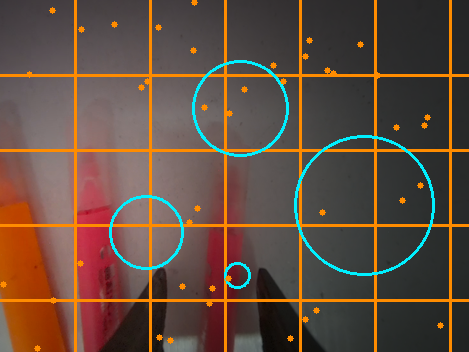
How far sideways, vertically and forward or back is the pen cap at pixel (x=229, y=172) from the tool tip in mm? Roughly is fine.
The pen cap at pixel (x=229, y=172) is 9 mm to the right, 37 mm up and 27 mm forward.
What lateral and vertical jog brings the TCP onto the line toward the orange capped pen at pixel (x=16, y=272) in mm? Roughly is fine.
Correction is 81 mm to the left and 9 mm up.
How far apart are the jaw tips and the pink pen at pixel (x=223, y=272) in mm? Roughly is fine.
The pink pen at pixel (x=223, y=272) is 8 mm away.
